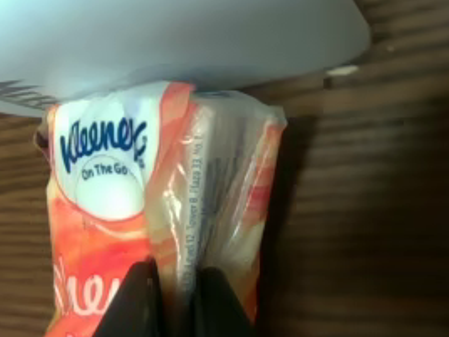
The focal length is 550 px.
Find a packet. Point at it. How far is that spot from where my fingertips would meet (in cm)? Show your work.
Where the fingertips would meet: at (183, 294), depth ≈ 9.5 cm
Packet: at (161, 150), depth ≈ 9.1 cm
Forward = object depth - fingertip depth = 9.1 - 9.5 = -0.4 cm
Right of the fingertips ≈ -0.4 cm
Down from the fingertips ≈ -2.6 cm
Distance = sqrt(forward^2 + right^2 + down^2) = sqrt((-0.4)^2 + (-0.4)^2 + (-2.6)^2) = 2.7 cm
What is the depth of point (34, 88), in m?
0.101
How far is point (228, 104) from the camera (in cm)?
9.4
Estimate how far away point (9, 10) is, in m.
0.081
